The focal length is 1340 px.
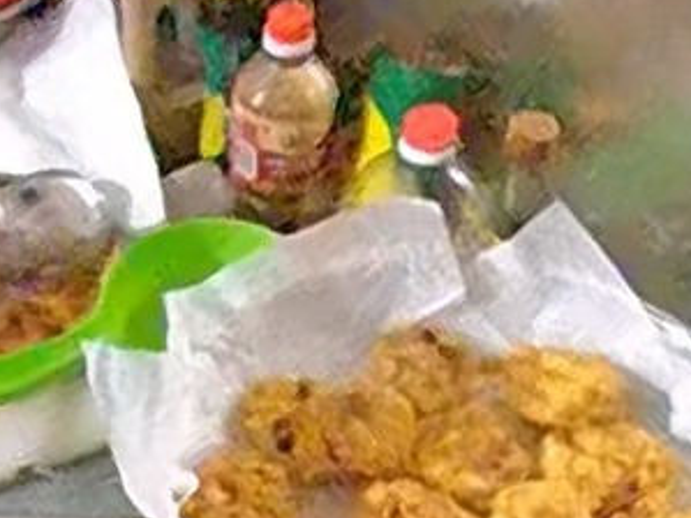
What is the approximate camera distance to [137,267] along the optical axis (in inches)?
39.85

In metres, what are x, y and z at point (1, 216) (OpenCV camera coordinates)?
(-0.292, -0.039, 1.126)

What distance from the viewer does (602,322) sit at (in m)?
0.841

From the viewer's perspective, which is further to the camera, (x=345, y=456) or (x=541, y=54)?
(x=541, y=54)

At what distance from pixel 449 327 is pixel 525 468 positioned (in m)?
0.120

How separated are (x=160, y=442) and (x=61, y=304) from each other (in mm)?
369

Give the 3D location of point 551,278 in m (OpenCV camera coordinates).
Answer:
(0.118, 0.013, 0.841)

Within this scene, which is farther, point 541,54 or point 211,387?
point 541,54

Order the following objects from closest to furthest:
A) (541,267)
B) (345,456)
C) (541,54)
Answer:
(345,456), (541,267), (541,54)

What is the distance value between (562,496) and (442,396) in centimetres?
9.0

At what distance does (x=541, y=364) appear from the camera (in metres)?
0.820

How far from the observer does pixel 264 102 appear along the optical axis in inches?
40.49

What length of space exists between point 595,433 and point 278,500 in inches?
7.10

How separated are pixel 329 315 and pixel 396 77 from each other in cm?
27.4

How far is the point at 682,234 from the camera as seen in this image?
3.050ft

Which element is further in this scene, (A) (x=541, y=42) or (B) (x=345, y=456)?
(A) (x=541, y=42)

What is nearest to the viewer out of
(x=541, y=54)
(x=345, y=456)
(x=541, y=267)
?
(x=345, y=456)

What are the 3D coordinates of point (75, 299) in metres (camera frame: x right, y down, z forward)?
(-0.214, 0.031, 1.057)

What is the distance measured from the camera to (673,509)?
75.5 cm

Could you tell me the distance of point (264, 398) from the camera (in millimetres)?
784

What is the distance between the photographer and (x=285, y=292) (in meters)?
0.817

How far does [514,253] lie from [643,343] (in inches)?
3.55

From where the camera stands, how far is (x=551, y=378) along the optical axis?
0.811 m
